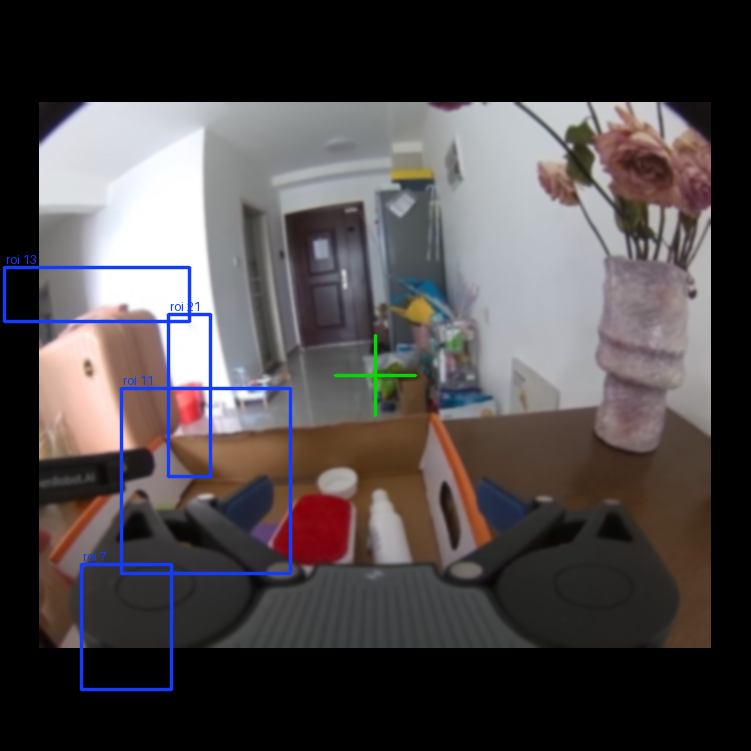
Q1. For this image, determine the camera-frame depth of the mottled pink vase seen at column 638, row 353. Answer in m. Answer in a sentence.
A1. Seen from the camera, the mottled pink vase seen at column 638, row 353 lies at a depth of 0.26 m.

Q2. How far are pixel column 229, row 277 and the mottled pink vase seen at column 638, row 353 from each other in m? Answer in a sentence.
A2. Taking depth into account, pixel column 229, row 277 and the mottled pink vase seen at column 638, row 353 are 3.09 m apart.

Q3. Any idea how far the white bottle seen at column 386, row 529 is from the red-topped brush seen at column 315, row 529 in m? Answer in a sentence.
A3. The Euclidean distance from the white bottle seen at column 386, row 529 to the red-topped brush seen at column 315, row 529 measures 0.06 m.

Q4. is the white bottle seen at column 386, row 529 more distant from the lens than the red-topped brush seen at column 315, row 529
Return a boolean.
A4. True

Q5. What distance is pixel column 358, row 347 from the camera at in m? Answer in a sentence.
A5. From the look of it, pixel column 358, row 347 is 4.41 m from the camera.

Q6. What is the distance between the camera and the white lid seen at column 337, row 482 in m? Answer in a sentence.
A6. The estimated depth of the white lid seen at column 337, row 482 from the camera is 0.31 m.

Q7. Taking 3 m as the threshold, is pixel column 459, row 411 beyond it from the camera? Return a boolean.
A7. False

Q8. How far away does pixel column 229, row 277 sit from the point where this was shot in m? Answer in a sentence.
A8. The camera sees pixel column 229, row 277 at a depth of 2.56 m.

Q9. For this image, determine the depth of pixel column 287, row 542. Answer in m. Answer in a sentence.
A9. Relative to the camera, pixel column 287, row 542 sits at a depth of 0.18 m.

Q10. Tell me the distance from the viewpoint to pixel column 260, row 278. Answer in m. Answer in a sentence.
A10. The range from the camera to pixel column 260, row 278 is 3.50 m.

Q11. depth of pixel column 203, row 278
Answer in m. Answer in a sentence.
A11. The range from the camera to pixel column 203, row 278 is 2.20 m.

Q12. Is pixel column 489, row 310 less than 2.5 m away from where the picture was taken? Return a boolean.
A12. True

